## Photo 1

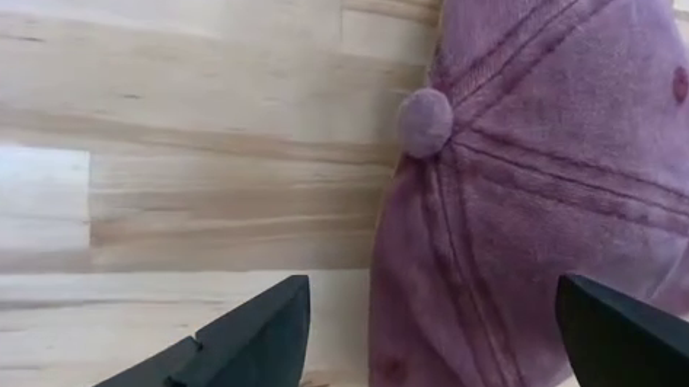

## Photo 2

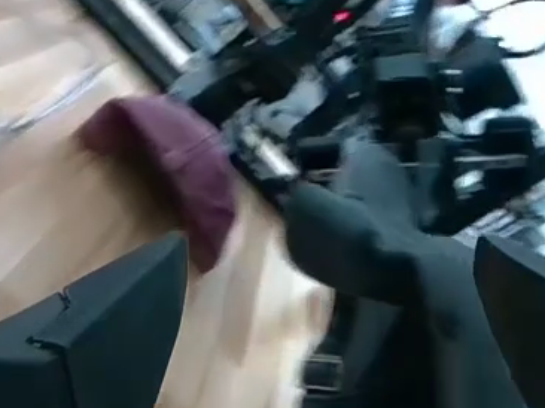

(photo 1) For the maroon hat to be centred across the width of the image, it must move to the left.
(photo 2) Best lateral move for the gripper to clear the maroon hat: right.
